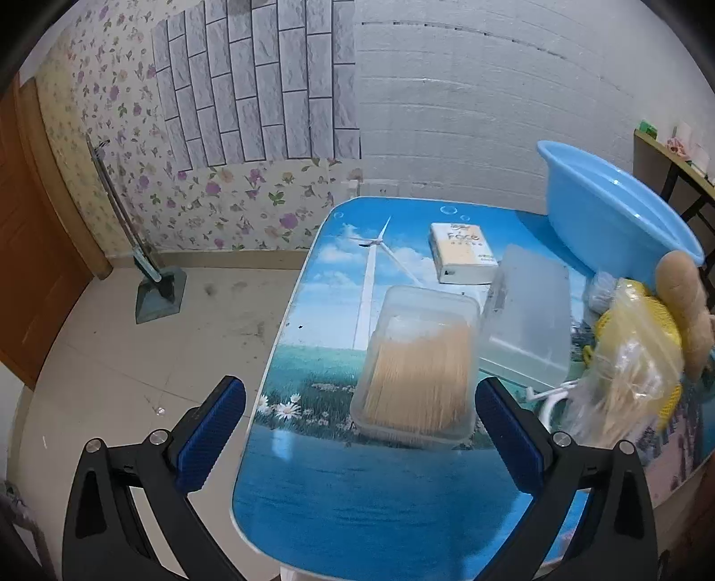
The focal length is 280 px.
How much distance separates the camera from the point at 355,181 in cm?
75.3

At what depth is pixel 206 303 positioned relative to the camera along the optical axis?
967 millimetres

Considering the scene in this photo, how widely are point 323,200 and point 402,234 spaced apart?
2.085 feet

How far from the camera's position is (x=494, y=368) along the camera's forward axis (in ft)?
0.507

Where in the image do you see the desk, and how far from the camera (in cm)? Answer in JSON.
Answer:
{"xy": [322, 492], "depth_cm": 11.5}

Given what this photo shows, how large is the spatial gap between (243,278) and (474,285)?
3.331 feet

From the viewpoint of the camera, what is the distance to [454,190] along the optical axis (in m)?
0.740

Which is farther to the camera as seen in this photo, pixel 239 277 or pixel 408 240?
pixel 239 277

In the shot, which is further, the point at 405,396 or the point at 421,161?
the point at 421,161

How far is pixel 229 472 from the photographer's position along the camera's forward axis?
58.9cm

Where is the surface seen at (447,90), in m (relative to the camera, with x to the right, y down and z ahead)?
(0.223, -0.527, 0.520)

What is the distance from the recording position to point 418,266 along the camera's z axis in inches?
9.06

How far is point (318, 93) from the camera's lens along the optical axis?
56.7 cm

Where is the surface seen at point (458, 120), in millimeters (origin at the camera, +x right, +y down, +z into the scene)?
(261, -470, 576)

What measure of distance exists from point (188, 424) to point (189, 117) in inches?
37.33

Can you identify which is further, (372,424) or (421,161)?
(421,161)

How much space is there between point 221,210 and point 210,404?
0.994m

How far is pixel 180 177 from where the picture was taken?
773mm
